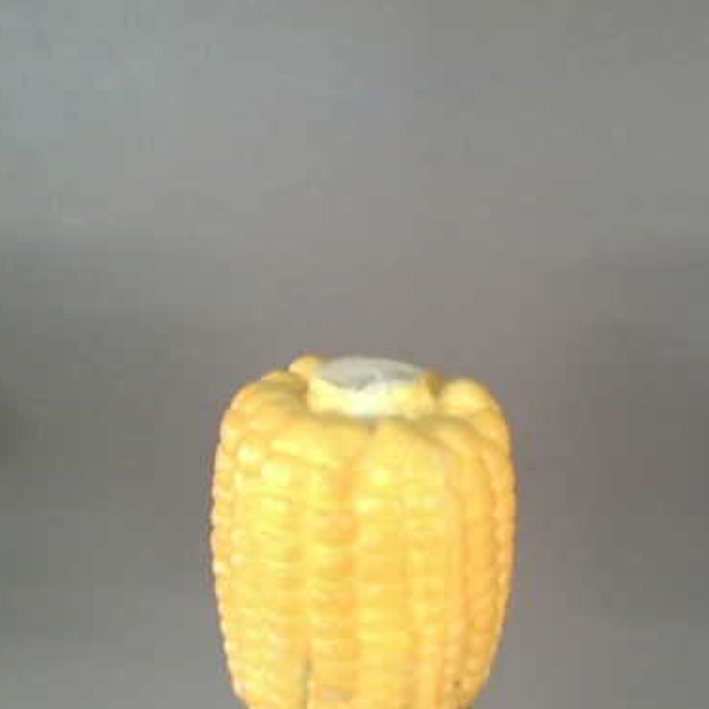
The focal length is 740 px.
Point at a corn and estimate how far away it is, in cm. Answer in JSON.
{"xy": [364, 511], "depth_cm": 12.1}
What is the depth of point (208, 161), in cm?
36.1
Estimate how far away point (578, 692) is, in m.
0.465
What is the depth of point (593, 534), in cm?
42.0
